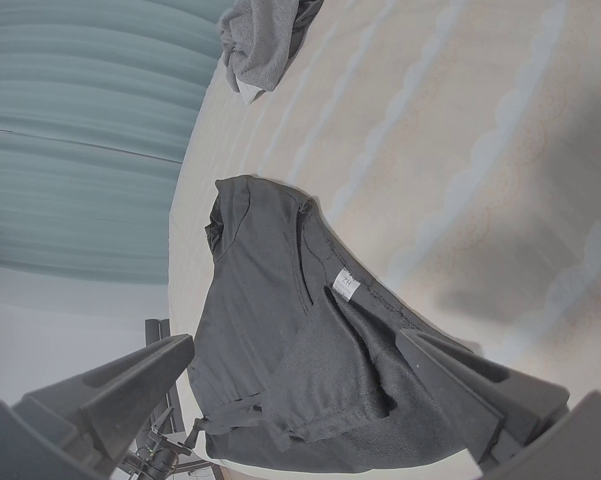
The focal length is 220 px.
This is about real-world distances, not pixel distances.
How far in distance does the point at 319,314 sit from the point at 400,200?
4.31 inches

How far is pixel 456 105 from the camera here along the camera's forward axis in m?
0.104

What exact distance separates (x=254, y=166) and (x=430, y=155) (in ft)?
0.820

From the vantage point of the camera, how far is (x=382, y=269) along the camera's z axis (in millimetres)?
145

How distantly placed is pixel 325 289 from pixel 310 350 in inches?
2.34

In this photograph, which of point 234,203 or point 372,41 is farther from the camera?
point 234,203

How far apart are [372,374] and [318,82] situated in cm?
28.2

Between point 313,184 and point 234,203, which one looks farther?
point 234,203

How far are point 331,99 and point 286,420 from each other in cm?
33.3

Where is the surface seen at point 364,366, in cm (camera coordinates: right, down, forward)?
(4.5, 8.8, 13.7)

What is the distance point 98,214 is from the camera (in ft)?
4.684

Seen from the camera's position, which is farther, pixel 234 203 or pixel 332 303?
pixel 234 203

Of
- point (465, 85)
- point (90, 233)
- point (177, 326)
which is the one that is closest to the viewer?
point (465, 85)

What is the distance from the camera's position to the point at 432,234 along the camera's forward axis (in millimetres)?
120

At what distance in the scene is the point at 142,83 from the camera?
3.111 feet

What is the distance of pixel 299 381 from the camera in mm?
186

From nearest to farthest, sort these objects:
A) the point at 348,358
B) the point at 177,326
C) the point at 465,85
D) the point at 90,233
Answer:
1. the point at 465,85
2. the point at 348,358
3. the point at 177,326
4. the point at 90,233

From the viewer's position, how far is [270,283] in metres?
0.244

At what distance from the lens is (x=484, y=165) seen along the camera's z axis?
0.095 metres

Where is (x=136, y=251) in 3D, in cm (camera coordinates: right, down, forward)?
(-169.6, 13.6, 190.6)

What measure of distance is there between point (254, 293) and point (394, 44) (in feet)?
1.000

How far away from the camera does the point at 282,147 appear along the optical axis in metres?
0.255

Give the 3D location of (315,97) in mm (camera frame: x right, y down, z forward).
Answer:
(18, -158, 213)
